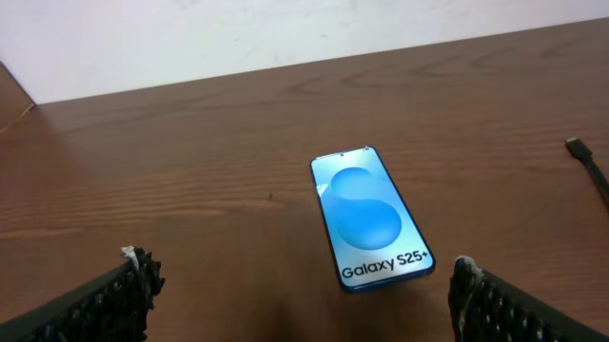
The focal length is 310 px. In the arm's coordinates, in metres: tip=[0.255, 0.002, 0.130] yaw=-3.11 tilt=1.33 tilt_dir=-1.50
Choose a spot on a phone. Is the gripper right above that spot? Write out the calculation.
Phone: pixel (382, 252)
Going straight down, the gripper lands: below the picture
Offset right in the picture ~ 0.042 m
Offset up in the picture ~ 0.098 m
Picture right, in the arm's axes = (cos(yaw), sin(yaw)) = (cos(-3.11), sin(-3.11)) = (-1.000, -0.032)
Picture up, in the arm's axes = (-sin(yaw), cos(yaw)) = (0.032, -1.000)
Move = offset right * picture right + offset up * picture up = 0.042 * (-1.000, -0.032) + 0.098 * (0.032, -1.000) = (-0.039, -0.099) m
New position = tip + move = (0.255, 0.002) + (-0.039, -0.099) = (0.216, -0.097) m
Length of the move = sqrt((-0.039)**2 + (-0.099)**2) = 0.106 m
Lined up (within 0.02 m)? 0.106 >= 0.02, so no
